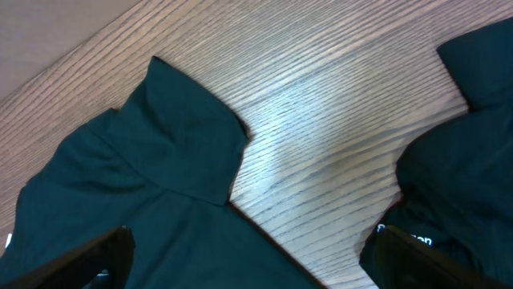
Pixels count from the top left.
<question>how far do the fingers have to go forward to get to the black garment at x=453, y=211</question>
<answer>about 11.4 centimetres</answer>
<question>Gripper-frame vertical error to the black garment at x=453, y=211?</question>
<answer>8.0 centimetres down</answer>
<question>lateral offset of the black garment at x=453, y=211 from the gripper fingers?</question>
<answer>17.7 centimetres to the right</answer>
